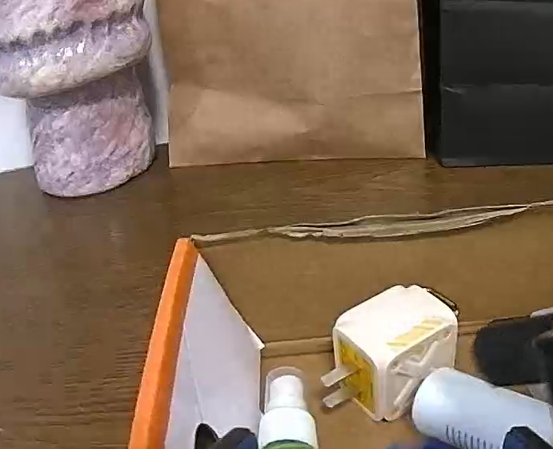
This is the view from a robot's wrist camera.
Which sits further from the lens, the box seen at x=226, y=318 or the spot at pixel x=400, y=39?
The spot at pixel x=400, y=39.
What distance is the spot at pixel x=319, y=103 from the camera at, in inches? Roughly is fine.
About 18 in.
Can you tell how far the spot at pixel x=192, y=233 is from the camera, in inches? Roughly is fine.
About 16 in.
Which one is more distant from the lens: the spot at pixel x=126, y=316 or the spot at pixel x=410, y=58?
The spot at pixel x=410, y=58.
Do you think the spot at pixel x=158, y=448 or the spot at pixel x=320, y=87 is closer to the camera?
The spot at pixel x=158, y=448.
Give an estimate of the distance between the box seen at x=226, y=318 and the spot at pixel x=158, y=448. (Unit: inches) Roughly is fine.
About 4 in.
